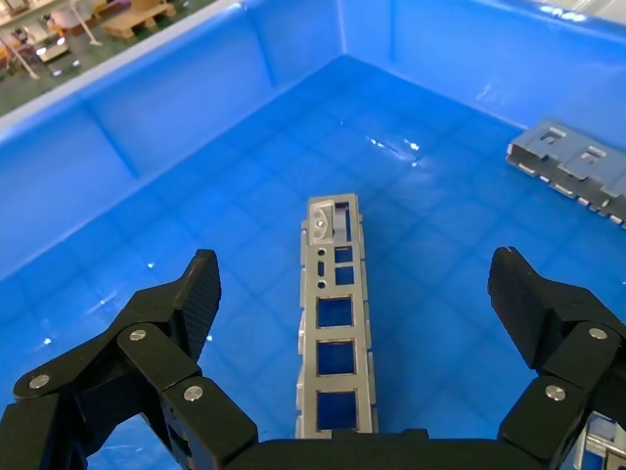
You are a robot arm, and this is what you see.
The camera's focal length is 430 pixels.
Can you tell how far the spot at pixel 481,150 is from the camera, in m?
0.264 metres

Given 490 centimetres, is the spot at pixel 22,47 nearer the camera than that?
yep

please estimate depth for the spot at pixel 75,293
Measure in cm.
25.8 centimetres

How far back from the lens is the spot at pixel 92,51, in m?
2.883 metres

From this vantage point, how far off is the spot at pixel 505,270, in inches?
5.6 inches

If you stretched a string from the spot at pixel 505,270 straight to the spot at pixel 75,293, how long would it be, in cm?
23.8 centimetres

